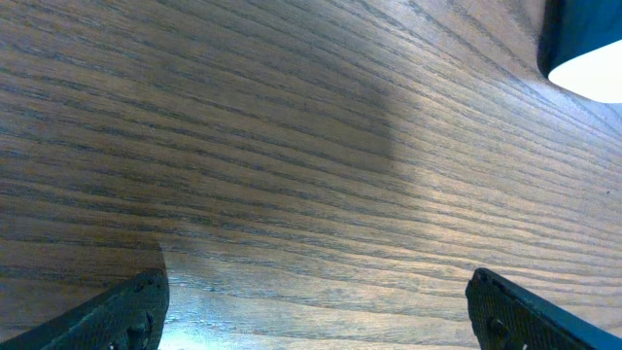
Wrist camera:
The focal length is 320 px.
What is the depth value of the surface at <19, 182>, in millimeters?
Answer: Depth: 81 mm.
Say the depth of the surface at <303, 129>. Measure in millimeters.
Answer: About 116 mm from the camera.
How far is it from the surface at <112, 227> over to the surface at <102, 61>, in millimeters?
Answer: Approximately 47 mm.
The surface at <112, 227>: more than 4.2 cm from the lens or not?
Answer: yes
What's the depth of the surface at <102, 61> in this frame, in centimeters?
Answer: Roughly 8.7 cm from the viewpoint.
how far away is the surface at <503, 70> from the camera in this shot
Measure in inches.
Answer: Estimated at 6.5 in.
